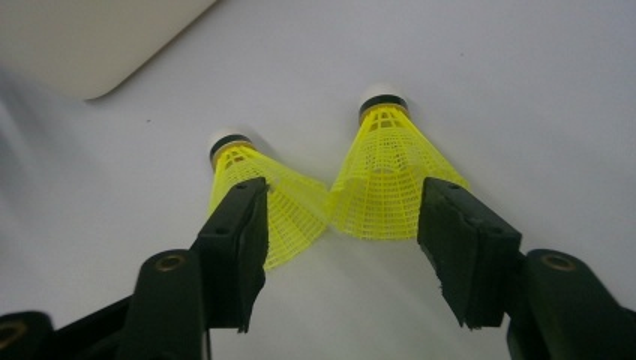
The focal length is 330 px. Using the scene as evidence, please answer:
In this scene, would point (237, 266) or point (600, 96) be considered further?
point (600, 96)

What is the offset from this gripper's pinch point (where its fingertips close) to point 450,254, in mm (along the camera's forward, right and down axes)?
(-30, 25, 12)

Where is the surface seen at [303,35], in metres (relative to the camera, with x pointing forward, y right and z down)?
(0.229, -0.010, -0.102)

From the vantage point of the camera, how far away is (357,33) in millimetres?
221

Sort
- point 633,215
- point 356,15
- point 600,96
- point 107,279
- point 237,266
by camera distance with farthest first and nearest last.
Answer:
1. point 356,15
2. point 107,279
3. point 600,96
4. point 633,215
5. point 237,266

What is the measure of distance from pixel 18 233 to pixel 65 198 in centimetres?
3.8

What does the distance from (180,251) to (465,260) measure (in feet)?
0.21

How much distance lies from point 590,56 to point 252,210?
0.708 ft

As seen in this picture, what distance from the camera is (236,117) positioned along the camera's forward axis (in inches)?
8.60

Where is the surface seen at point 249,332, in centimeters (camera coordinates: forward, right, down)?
(17.4, -3.6, 8.2)

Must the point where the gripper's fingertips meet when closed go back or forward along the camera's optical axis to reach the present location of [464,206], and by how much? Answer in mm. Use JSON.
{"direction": "back", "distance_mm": 31}

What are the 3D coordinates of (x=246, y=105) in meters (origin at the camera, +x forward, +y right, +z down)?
(0.220, -0.048, -0.050)

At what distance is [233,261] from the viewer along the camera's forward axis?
0.233 feet

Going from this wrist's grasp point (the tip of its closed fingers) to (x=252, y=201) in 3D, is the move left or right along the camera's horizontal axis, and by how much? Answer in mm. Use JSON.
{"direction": "left", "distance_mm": 26}

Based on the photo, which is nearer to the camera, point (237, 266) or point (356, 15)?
point (237, 266)

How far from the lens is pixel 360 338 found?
0.16 meters

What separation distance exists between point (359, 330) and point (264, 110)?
0.14m

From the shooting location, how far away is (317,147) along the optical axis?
0.657 feet

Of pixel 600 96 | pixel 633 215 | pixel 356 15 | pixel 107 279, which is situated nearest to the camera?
pixel 633 215

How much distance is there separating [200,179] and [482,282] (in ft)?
0.58

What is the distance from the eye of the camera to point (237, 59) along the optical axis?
0.23 metres

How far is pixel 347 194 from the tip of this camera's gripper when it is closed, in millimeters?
52

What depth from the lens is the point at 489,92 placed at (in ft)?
0.63

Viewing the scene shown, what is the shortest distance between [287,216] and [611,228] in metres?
0.16

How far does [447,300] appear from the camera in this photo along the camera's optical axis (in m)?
0.08

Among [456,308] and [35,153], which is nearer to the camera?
[456,308]

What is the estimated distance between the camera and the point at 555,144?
0.572ft
